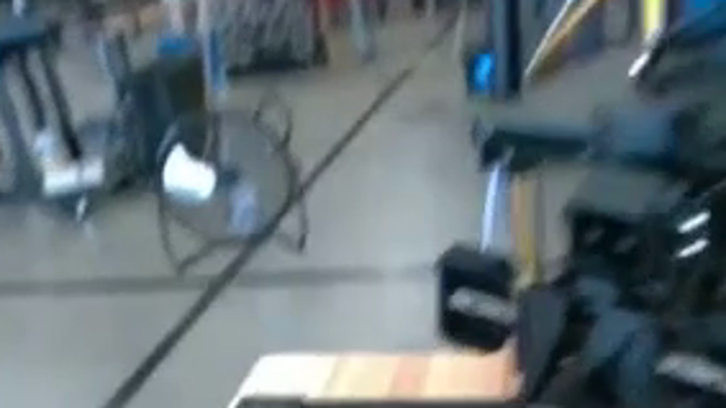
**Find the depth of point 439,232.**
126.2 inches

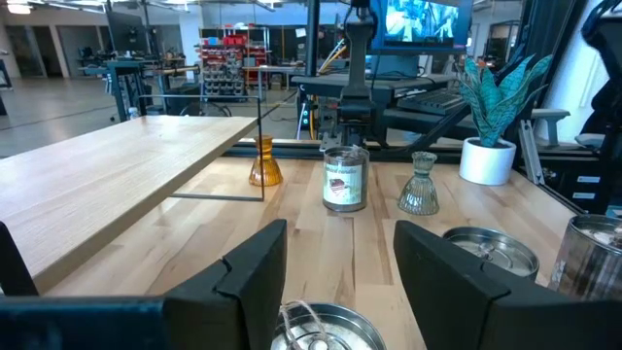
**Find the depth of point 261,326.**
2.9 inches

